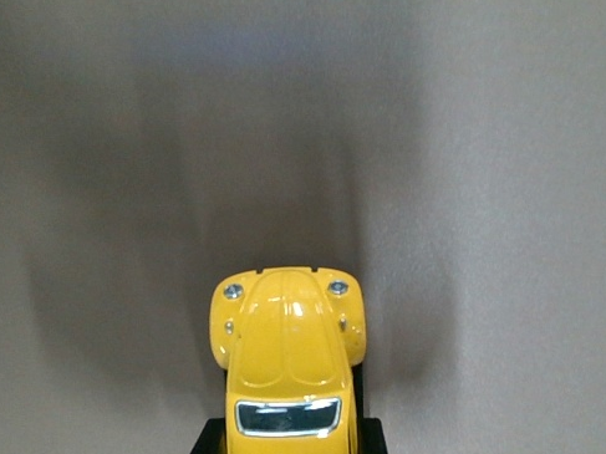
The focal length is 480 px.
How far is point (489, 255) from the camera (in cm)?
15.7
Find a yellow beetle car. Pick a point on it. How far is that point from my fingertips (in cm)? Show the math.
Where the fingertips would meet: pixel (294, 440), depth ≈ 16.4 cm
Yellow beetle car: pixel (286, 325), depth ≈ 13.3 cm
Forward = object depth − fingertip depth = 13.3 − 16.4 = -3.1 cm
Right of the fingertips ≈ 0.0 cm
Down from the fingertips ≈ -4.3 cm
Distance = √(forward² + right² + down²) = √((-3.1)² + 0.0² + (-4.3)²) = 5.3 cm
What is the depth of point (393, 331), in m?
0.162
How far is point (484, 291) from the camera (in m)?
0.159
